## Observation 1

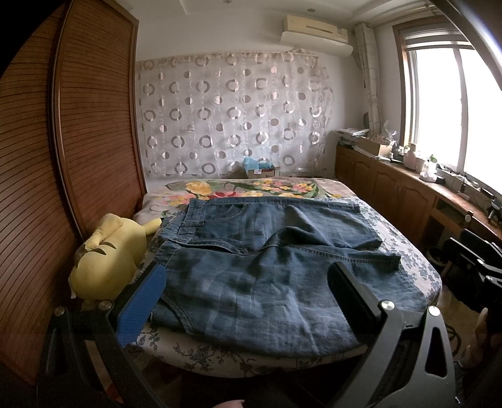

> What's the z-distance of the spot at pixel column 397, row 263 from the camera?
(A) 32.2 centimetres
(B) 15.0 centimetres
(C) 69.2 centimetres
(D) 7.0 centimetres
(A)
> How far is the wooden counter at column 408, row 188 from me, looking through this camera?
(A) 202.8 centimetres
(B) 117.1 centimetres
(B)
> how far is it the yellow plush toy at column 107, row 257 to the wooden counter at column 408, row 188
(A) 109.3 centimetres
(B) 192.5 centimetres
(B)
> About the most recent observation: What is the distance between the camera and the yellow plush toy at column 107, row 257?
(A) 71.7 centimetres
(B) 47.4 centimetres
(B)
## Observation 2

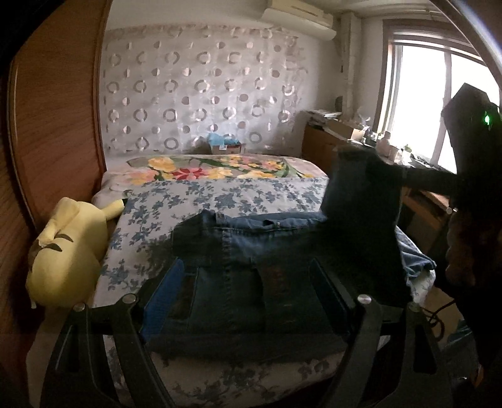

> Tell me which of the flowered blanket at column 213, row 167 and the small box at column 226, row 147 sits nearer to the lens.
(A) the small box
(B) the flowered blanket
(B)
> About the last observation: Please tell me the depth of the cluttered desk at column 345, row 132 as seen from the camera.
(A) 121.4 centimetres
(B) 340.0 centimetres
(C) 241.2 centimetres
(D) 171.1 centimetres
(D)
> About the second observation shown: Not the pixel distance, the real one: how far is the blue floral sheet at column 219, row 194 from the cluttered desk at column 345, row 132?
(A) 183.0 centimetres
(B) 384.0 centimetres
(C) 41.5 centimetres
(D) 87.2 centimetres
(A)
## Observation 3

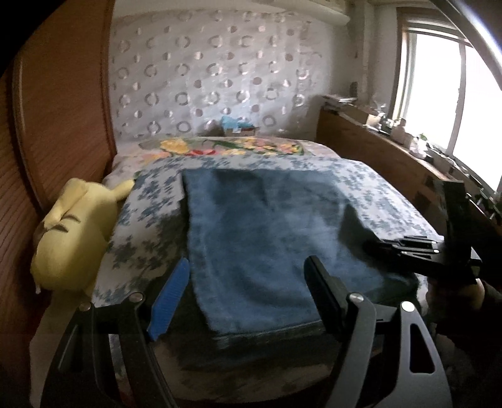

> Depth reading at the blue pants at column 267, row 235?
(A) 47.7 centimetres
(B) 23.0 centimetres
(B)
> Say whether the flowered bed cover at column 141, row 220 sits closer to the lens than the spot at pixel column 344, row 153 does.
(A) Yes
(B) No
(A)
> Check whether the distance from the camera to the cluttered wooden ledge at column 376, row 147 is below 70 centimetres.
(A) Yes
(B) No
(B)
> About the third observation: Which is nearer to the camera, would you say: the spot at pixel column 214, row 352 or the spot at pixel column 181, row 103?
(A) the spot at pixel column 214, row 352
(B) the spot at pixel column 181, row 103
(A)
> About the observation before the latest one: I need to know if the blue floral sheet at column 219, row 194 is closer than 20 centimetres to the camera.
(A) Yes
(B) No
(B)
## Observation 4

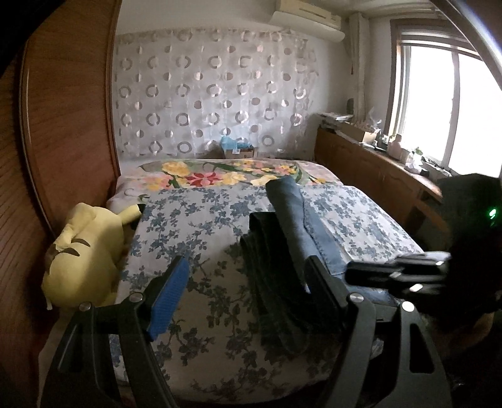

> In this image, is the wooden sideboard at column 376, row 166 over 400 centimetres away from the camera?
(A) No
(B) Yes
(A)
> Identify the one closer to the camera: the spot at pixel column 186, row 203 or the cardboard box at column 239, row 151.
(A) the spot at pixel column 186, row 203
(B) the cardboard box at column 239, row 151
(A)
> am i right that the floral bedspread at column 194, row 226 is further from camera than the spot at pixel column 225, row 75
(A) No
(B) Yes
(A)
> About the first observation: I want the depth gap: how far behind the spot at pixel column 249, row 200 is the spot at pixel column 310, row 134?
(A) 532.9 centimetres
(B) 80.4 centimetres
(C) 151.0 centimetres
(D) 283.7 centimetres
(C)
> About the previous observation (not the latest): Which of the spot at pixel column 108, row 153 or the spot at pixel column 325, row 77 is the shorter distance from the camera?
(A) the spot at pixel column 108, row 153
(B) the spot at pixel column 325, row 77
(A)
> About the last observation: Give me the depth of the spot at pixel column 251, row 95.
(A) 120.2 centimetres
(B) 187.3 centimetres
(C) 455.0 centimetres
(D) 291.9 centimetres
(B)
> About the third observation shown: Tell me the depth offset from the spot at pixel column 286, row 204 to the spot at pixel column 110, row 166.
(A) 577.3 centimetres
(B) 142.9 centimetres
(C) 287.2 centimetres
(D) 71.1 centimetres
(D)
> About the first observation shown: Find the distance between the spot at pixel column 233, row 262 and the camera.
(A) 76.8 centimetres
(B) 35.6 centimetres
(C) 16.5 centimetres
(B)
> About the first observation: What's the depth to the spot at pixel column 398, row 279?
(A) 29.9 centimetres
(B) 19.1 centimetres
(A)
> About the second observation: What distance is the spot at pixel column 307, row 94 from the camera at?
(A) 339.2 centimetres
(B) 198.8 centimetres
(B)
